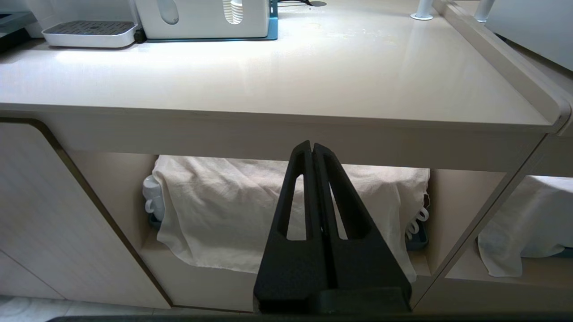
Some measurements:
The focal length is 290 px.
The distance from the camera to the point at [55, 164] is 0.55 meters.
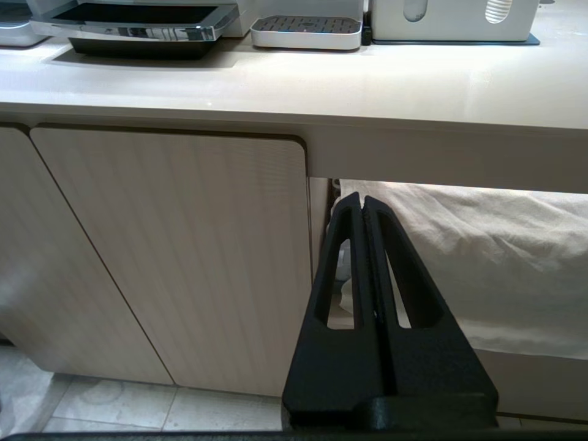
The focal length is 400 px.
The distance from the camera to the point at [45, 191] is 0.68 meters.
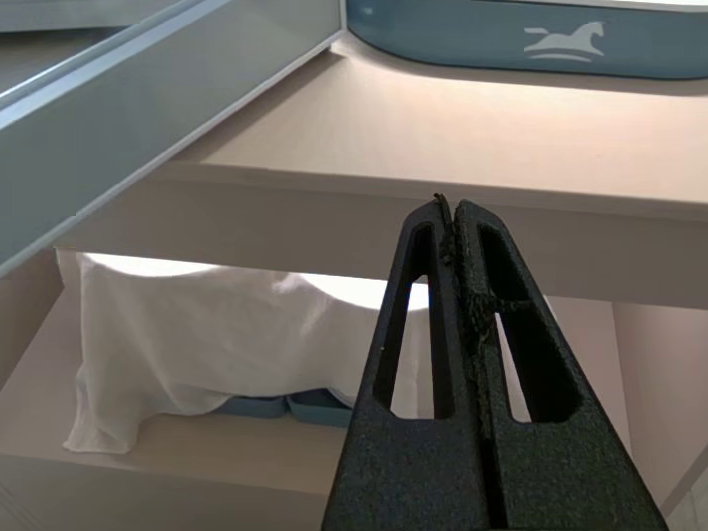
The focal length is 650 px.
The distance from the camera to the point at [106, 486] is 0.85 meters.
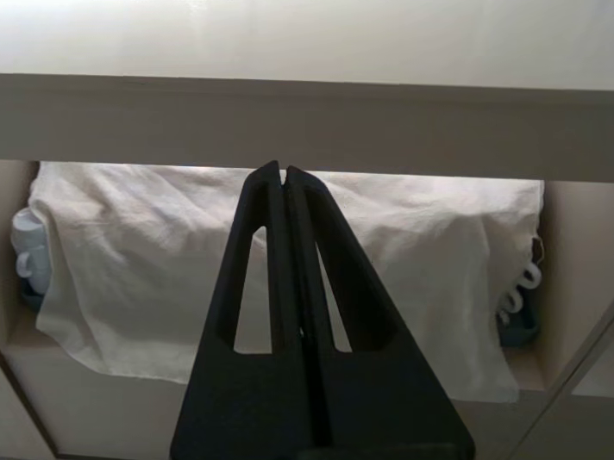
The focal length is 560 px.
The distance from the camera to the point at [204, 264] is 0.81 meters.
